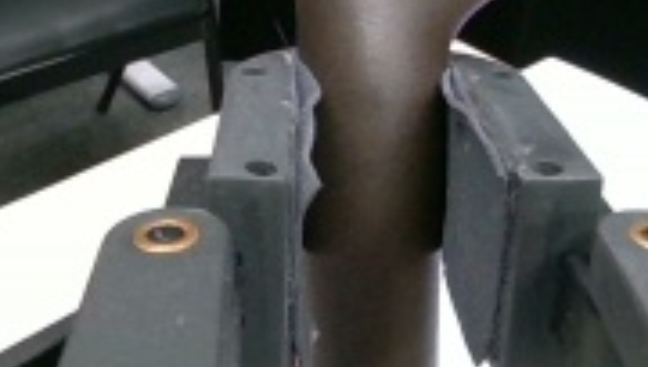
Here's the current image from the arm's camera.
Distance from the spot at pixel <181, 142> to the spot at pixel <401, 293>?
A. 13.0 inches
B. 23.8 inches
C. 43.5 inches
A.
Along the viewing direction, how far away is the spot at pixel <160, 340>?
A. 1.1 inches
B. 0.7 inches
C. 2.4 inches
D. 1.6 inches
C.
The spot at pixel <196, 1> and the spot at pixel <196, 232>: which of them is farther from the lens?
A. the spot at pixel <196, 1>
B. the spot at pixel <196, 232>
A.
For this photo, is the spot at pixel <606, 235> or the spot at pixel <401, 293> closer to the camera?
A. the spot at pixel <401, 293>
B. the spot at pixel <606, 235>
B.
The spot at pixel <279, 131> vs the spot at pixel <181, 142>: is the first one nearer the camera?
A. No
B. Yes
B.
